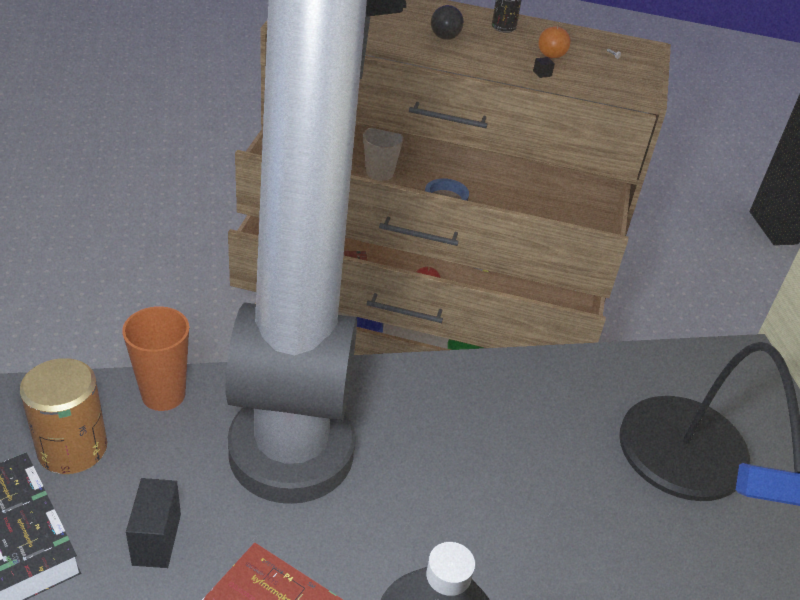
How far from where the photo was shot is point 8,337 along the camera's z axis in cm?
227.4

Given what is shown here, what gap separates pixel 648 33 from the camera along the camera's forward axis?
390.6cm

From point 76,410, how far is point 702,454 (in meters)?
0.696

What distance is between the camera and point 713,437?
3.603 ft

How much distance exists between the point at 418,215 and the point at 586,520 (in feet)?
2.980

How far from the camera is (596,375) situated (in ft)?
3.880

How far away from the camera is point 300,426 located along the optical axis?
0.953 m

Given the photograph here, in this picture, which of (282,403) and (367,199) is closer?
(282,403)

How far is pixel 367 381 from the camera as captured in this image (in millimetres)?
1138

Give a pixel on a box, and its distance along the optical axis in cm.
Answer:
(153,523), 89.2 cm

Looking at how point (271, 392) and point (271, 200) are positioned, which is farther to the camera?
point (271, 392)

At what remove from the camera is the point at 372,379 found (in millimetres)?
1141

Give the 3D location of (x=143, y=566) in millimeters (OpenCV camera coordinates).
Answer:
(-255, 265, 923)

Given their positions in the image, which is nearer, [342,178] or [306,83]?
[306,83]

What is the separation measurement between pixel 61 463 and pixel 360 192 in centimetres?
95.5

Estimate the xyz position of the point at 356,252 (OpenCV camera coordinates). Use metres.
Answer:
(-0.096, -0.105, 2.049)

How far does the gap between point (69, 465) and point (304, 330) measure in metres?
0.315

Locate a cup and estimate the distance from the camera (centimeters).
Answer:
(159, 364), 101.1 centimeters

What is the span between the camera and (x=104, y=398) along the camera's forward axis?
1.079 metres
